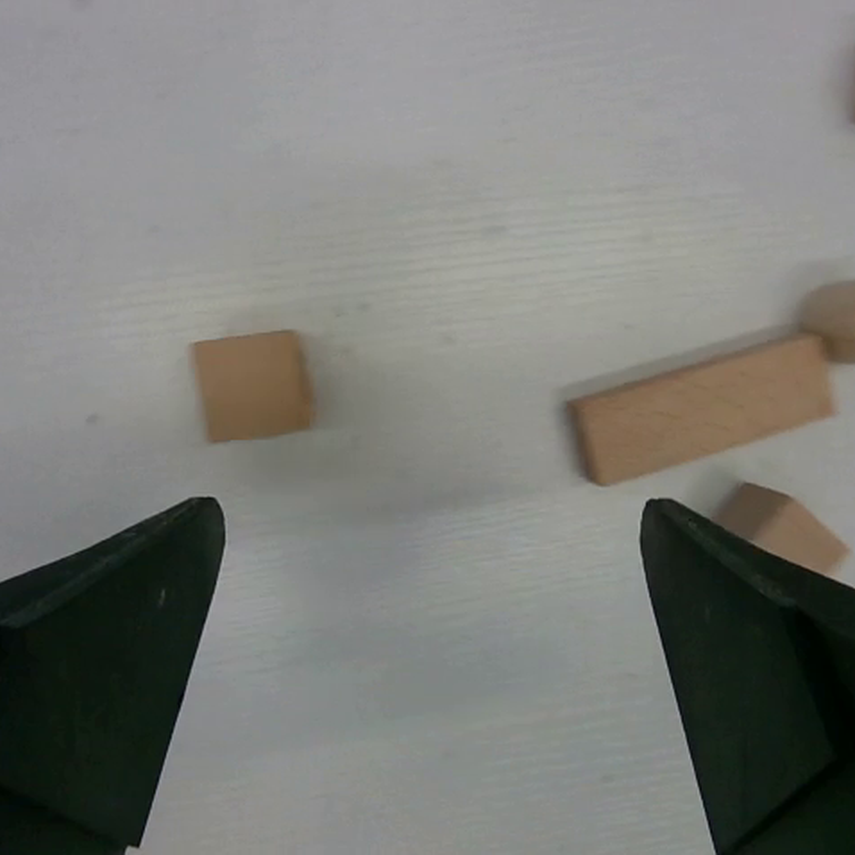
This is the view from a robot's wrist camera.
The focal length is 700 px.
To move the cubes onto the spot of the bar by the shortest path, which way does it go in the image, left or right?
right
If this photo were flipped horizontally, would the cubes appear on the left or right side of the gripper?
right
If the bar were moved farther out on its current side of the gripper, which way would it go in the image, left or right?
right
